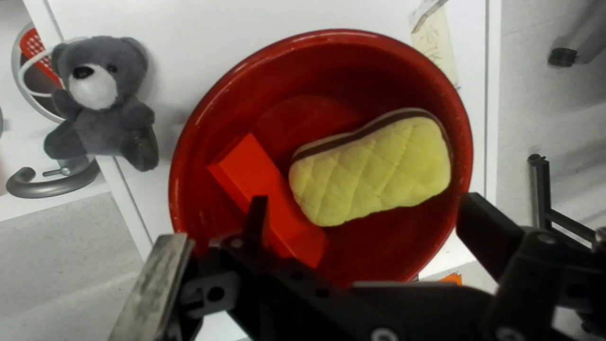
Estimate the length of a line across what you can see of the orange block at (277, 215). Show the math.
Physical size ≈ 8.8 cm
Endpoints: (228, 148), (315, 267)
Apparent size = √((315 − 228)² + (267 − 148)²) = 147 px
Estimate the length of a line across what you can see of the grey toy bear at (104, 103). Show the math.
Physical size ≈ 5.7 cm
Endpoints: (101, 154), (110, 37)
Apparent size = √((110 − 101)² + (154 − 37)²) = 117 px
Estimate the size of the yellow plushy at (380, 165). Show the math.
Physical size ≈ 8.4 cm
Endpoints: (294, 197), (447, 142)
Apparent size = √((447 − 294)² + (197 − 142)²) = 163 px
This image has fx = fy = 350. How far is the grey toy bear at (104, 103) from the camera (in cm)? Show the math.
Distance = focal length × physical size / apparent size = 350 × 5.7 / 117 = 17.1 cm
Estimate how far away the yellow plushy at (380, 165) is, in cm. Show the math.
Distance = focal length × physical size / apparent size = 350 × 8.4 / 163 = 18.0 cm
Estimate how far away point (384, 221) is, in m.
0.220
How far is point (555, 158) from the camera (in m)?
1.346
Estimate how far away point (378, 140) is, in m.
0.175
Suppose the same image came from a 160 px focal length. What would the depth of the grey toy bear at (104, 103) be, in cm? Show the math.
Distance = focal length × physical size / apparent size = 160 × 5.7 / 117 = 7.8 cm
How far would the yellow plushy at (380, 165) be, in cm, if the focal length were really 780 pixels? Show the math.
Distance = focal length × physical size / apparent size = 780 × 8.4 / 163 = 40.2 cm
